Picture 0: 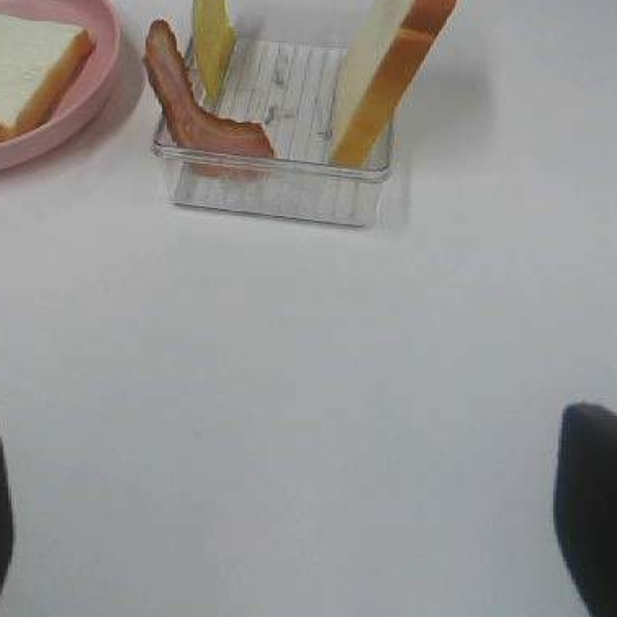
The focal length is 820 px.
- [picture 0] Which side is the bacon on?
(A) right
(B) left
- (B)
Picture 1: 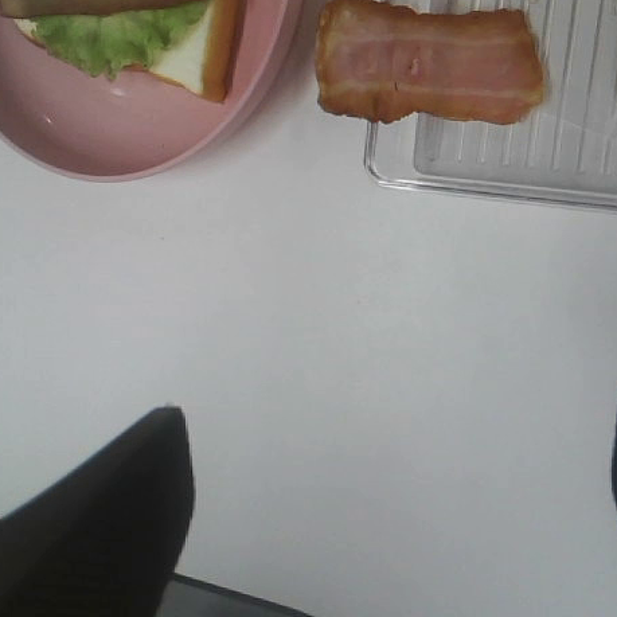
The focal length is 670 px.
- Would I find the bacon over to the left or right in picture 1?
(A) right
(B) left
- (A)
